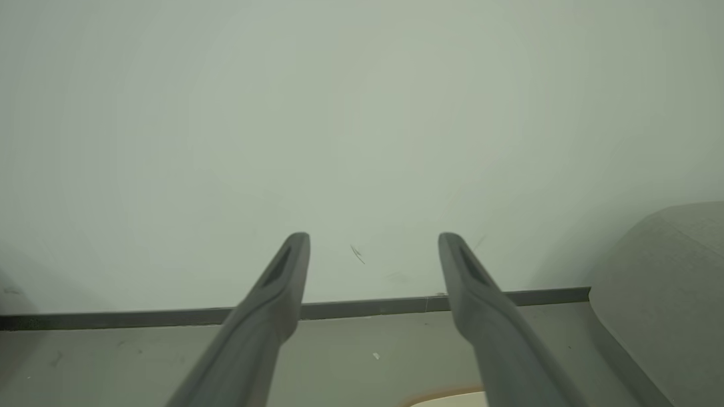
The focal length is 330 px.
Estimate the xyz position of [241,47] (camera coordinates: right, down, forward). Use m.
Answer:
(-0.179, -0.232, 0.486)

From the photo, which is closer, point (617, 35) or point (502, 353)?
point (502, 353)

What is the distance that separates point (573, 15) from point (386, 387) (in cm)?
70.2

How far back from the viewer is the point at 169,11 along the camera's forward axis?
18.07 inches

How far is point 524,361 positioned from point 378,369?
63.2 cm

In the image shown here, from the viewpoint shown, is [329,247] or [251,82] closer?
[251,82]

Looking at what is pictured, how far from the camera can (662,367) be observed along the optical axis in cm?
45.4

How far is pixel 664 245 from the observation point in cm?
47.3

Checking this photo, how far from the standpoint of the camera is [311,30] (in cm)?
47.7

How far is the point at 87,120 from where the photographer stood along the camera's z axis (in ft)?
1.73

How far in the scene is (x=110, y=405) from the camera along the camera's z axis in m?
0.56

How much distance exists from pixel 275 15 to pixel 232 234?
40.1 cm

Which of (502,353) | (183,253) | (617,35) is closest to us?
(502,353)

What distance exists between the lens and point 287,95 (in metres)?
0.52

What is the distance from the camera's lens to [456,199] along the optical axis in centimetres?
62.8

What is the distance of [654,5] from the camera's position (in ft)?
1.51

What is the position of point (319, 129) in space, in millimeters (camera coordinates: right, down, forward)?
(-71, -124, 553)

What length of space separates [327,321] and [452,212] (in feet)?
1.19

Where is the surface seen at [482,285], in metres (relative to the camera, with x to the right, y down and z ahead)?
(0.033, 0.022, 0.087)

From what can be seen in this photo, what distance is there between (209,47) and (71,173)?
34.0cm

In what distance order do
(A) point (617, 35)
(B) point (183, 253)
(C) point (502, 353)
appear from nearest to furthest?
(C) point (502, 353) < (A) point (617, 35) < (B) point (183, 253)

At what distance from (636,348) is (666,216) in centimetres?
22.5

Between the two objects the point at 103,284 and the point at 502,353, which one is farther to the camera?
the point at 103,284
